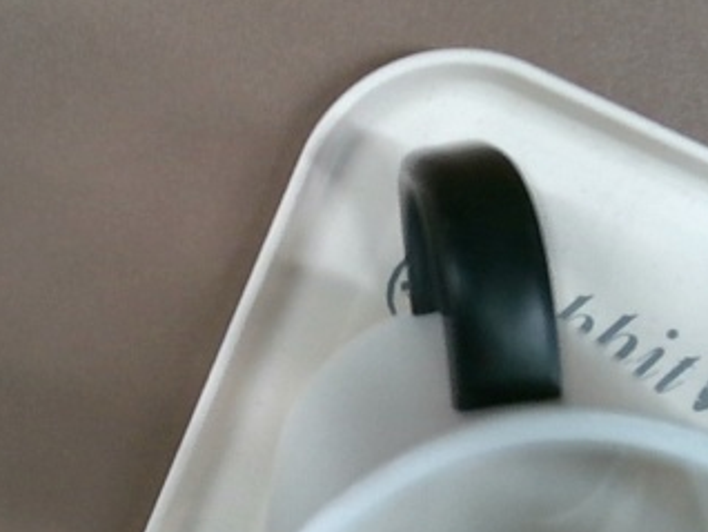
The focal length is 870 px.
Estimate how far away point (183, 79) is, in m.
0.18
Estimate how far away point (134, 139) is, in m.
0.19
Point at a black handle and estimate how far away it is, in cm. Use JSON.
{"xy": [477, 268], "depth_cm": 11.8}
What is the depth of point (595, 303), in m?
0.19
